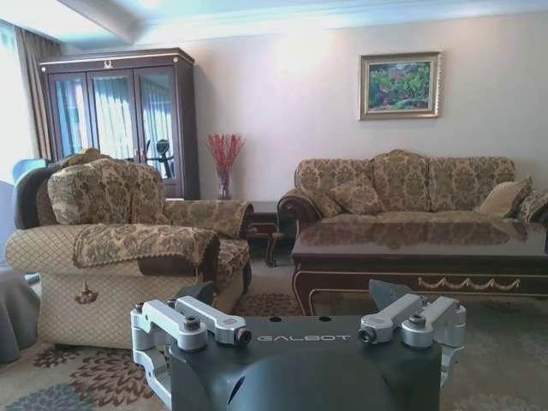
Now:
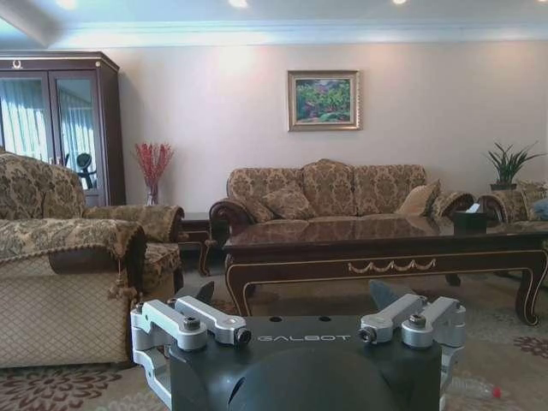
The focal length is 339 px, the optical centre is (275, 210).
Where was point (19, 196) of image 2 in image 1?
[112, 198]
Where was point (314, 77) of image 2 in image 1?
[390, 61]
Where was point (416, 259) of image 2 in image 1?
[496, 278]
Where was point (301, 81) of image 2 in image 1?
[376, 66]
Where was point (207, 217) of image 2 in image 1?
[275, 210]
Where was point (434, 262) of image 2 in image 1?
[518, 283]
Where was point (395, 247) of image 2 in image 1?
[471, 263]
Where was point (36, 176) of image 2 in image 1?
[125, 178]
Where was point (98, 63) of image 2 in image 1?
[175, 59]
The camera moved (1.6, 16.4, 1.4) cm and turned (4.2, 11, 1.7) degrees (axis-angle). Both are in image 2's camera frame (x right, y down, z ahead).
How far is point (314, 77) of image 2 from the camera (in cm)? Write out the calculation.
In image 1: (390, 61)
Lens distortion: small
With the camera's turn undone = (390, 61) rotated by (-4.2, -11, -1.7) degrees = (315, 93)
Parallax in y = 93 - 77 = 16 px
Pixels from centre = 93 - 210 = -117 px
Depth = (focal length · move down - pixels from centre · move ahead) / parallax = (339 · 16.4 - (-117) · 1.4) / 16 = (5559.6 - (-163.8)) / 16 = 5723.4 / 16 = 357.7 cm
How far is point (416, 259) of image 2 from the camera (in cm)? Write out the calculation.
In image 1: (496, 278)
Lens distortion: small
With the camera's turn undone = (496, 278) rotated by (-4.2, -11, -1.7) degrees = (417, 291)
Parallax in y = 291 - 259 = 32 px
Pixels from centre = 291 - 210 = 81 px
Depth = (focal length · move down - pixels from centre · move ahead) / parallax = (339 · 16.4 - 81 · 1.4) / 32 = (5559.6 - 113.4) / 32 = 5446.2 / 32 = 170.2 cm
